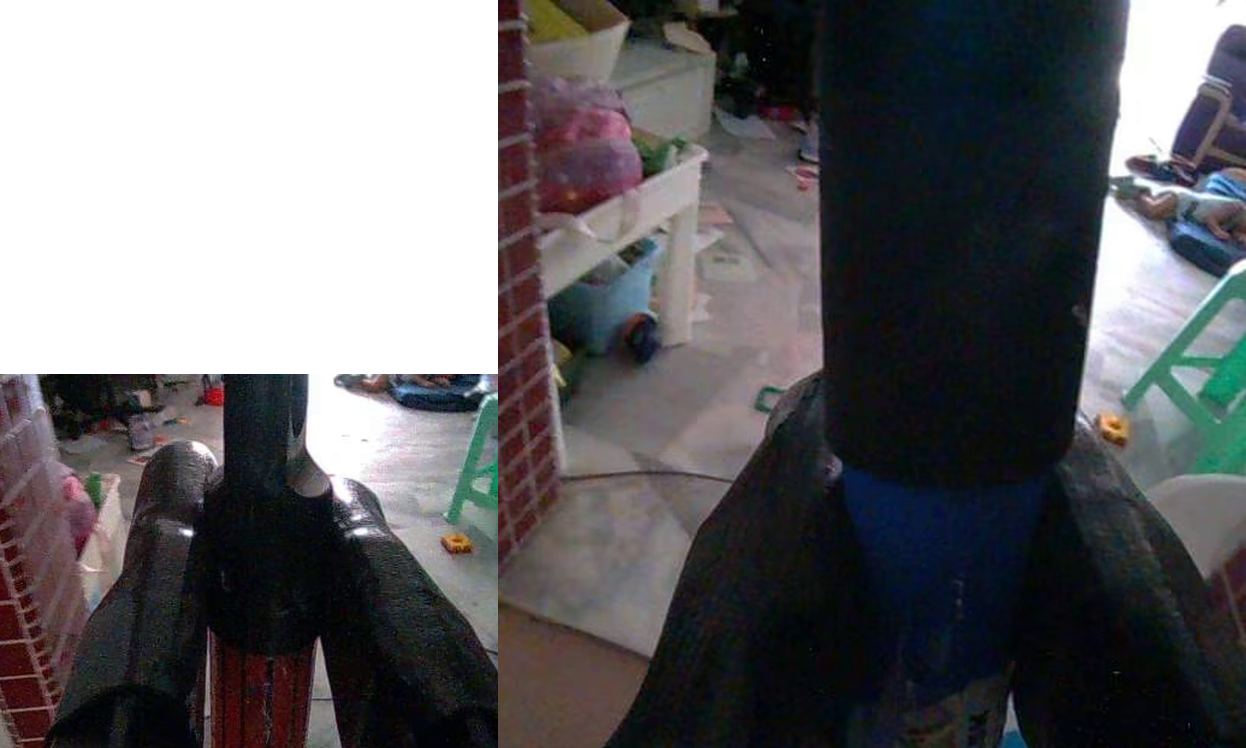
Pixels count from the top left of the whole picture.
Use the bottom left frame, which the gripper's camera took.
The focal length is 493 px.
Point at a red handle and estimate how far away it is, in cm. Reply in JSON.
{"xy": [261, 714], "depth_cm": 9.3}
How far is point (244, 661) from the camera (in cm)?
8.7
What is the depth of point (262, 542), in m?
0.075
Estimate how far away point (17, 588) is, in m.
0.475
